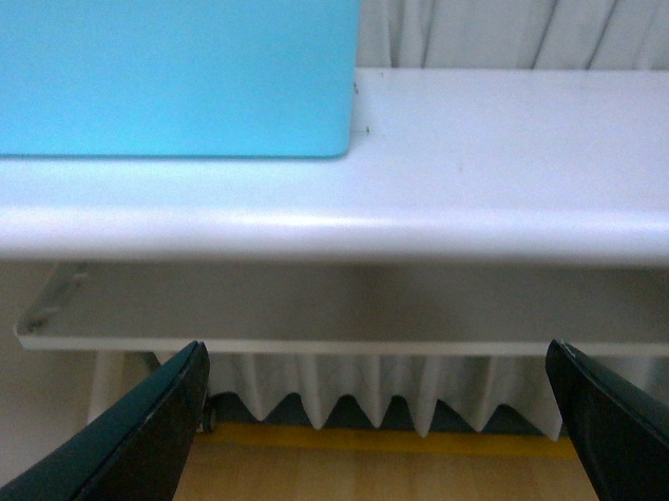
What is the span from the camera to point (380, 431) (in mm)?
921

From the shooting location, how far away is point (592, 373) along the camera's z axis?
0.278ft

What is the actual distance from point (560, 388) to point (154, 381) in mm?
88

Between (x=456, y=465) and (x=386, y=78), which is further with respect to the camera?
(x=456, y=465)

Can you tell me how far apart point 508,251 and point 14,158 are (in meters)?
0.313

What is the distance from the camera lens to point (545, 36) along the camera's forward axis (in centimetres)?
52.3

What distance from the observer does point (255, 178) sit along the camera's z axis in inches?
9.95

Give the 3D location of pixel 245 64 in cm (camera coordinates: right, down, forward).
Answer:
(-5.1, -10.6, 24.0)

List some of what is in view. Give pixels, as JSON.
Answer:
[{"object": "box", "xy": [176, 76]}]

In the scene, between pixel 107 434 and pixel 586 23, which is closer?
pixel 107 434

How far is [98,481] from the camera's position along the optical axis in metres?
0.061

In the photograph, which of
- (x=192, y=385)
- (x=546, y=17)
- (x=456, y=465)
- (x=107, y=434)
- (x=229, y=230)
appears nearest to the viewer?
(x=107, y=434)

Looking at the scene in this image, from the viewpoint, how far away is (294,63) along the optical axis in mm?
241

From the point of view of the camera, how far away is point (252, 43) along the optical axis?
0.233 metres

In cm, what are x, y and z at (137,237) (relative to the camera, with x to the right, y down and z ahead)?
(-10.1, -0.6, 21.5)

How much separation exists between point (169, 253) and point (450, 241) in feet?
0.480

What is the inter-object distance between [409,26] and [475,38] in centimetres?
8.4

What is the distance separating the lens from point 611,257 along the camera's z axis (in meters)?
0.224
